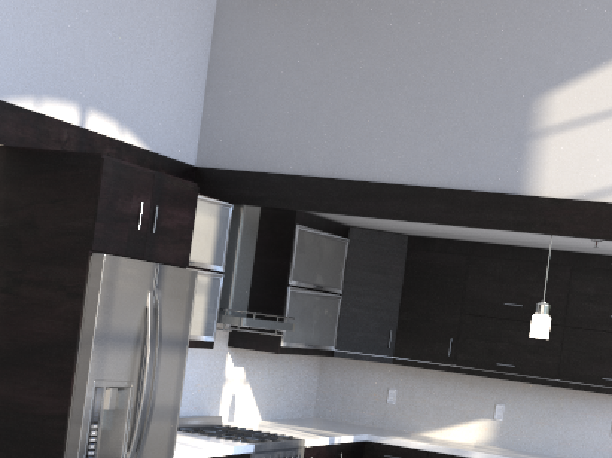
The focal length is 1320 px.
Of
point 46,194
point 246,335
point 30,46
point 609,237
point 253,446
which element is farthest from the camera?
point 246,335

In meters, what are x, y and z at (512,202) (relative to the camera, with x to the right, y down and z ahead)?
(1.08, -0.14, 6.89)

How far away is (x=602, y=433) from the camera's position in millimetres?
8877

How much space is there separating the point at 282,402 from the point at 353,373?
71cm

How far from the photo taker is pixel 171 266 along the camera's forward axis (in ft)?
20.1

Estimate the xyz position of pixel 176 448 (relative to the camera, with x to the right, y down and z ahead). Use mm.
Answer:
(-640, 1087, 6504)

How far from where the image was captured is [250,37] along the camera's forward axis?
7.63m

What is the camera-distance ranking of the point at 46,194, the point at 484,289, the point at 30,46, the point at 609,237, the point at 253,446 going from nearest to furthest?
the point at 46,194 < the point at 30,46 < the point at 609,237 < the point at 253,446 < the point at 484,289

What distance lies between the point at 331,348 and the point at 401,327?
0.56 metres

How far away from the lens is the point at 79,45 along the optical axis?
256 inches

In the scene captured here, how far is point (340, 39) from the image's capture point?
7.42 metres

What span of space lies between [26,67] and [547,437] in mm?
4668

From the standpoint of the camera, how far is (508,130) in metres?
6.98

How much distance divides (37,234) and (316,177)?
6.67 ft

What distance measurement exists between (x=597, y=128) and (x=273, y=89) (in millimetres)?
1864

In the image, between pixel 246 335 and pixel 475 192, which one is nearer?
pixel 475 192

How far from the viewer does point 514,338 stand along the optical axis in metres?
8.85

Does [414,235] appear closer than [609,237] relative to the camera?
No

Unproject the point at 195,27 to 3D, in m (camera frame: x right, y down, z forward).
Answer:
(-0.62, -1.13, 7.54)

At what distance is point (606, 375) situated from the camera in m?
8.58

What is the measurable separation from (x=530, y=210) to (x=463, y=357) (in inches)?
92.2

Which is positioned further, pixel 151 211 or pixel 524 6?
pixel 524 6

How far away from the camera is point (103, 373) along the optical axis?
568 cm
